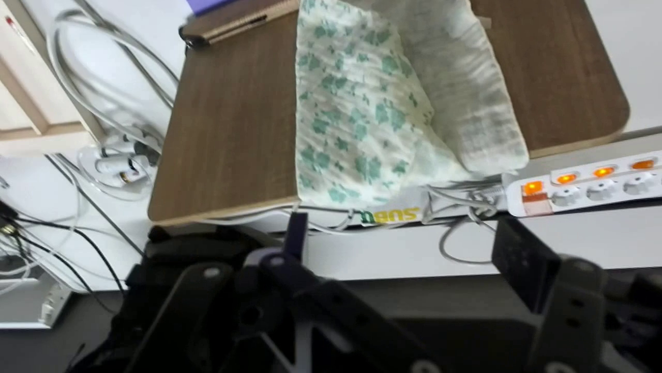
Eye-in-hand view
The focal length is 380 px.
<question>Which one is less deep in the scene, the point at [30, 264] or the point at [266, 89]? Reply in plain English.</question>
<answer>the point at [266, 89]</answer>
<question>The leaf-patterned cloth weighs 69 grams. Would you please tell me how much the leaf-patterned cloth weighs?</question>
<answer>The leaf-patterned cloth weighs 69 grams.</answer>
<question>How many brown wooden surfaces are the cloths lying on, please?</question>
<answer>The cloths are lying on one brown wooden surface.</answer>
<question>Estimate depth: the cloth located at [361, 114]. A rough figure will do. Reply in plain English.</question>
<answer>It's about 289 millimetres away.</answer>
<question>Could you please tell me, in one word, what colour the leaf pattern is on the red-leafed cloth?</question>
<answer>Green</answer>
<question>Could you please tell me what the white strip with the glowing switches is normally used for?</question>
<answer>It is normally used to supply electricity to several plugged-in devices at once.</answer>
